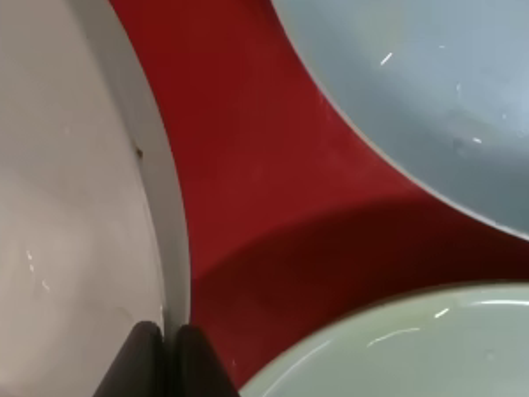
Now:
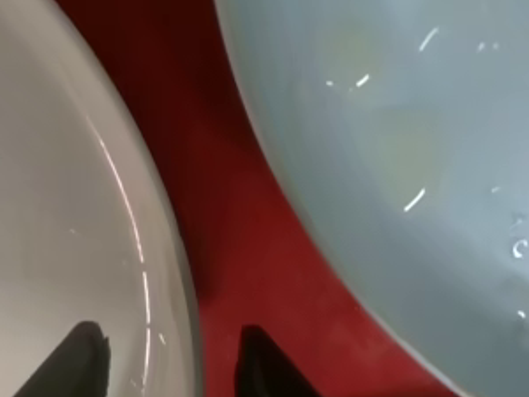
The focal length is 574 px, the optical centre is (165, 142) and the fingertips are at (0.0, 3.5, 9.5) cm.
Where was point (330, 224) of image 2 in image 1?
[325, 77]
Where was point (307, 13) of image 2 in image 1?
out of view
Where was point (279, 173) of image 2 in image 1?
[293, 42]
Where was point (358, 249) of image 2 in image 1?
[345, 94]
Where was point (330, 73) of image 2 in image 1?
out of view
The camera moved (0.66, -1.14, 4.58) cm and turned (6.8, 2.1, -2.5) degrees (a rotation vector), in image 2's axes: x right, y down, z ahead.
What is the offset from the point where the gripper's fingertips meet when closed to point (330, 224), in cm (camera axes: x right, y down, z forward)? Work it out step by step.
Same point in image 1: (325, 77)
Lens distortion: small
Corrected for the turn = (325, 77) rotated by (-6.8, -2.1, 2.5) degrees = (303, 152)
Disparity in y = 152 − 224 = -72 px
Pixels from centre = 152 − 142 = 10 px
Depth = (focal length × move down − pixels from centre × move ahead) ÷ disparity = (574 × (-1.14) − 10 × 4.58) ÷ (-72) = (-654.36 − 45.8) ÷ (-72) = -700.16 ÷ (-72) = 9.7 cm
Right of the camera = (x − centre x) × depth ÷ focal length = (330 − 165) × 9.7 ÷ 574 = 2.8 cm
Down from the camera = (y − centre y) × depth ÷ focal length = (224 − 142) × 9.7 ÷ 574 = 1.4 cm
From the fingertips = (right, down, depth) − fingertips = (2.8, 1.4, 9.7) − (0.0, 3.5, 9.5) = (2.8, -2.1, 0.2) cm
Between the fingers? no
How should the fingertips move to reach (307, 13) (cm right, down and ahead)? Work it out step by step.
Same point in image 1: out of view, so can't triangulate
Depth ≈ 8.4 cm
Right of the camera = (x − centre x) × depth ÷ focal length = (307 − 165) × 8.4 ÷ 574 = 2.1 cm
Down from the camera = (y − centre y) × depth ÷ focal length = (13 − 142) × 8.4 ÷ 574 = -1.9 cm
From the fingertips = (right, down, depth) − fingertips = (2.1, -1.9, 8.4) − (0.0, 3.5, 9.5) = (2.1, -5.4, -1.1) cm
Between the fingers? no
